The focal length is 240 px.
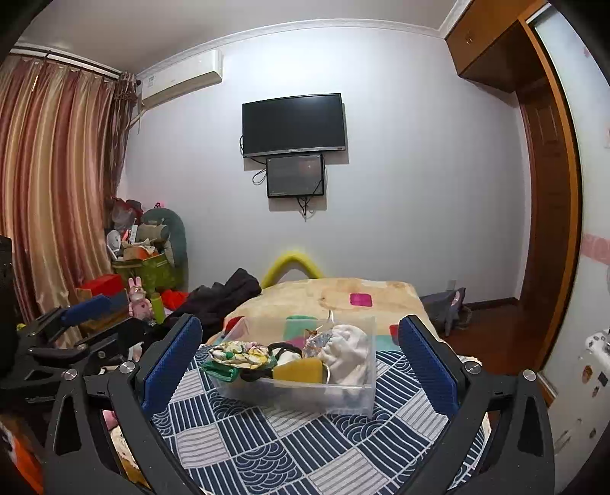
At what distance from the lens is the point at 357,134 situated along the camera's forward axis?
1.480 m

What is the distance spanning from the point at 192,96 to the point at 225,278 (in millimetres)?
1626

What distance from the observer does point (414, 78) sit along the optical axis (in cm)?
128.7

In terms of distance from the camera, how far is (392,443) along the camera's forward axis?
213 millimetres

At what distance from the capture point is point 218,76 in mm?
1442

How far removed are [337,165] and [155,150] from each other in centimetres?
161.3

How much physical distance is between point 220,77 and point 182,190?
3.363 ft

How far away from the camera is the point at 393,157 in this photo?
1.480 m

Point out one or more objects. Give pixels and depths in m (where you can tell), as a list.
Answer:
- blue patterned tablecloth (305, 438): 0.246 m
- television (294, 124): 1.463 m
- white cloth (345, 354): 0.300 m
- clear plastic bin (297, 398)
- floral cloth (238, 352): 0.320 m
- yellow sponge (299, 369): 0.288 m

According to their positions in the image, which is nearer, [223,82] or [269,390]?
[269,390]

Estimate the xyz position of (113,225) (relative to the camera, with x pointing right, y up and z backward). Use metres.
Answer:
(-1.666, 0.253, -1.643)

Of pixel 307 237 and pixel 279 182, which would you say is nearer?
pixel 279 182

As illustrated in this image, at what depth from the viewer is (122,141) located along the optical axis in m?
1.608

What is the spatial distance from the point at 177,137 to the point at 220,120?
435 mm

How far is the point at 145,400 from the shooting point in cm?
6.1

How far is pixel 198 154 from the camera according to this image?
1.673 metres

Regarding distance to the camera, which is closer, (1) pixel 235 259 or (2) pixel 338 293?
(2) pixel 338 293

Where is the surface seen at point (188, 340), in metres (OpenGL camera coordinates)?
(-0.054, -0.044, -0.102)
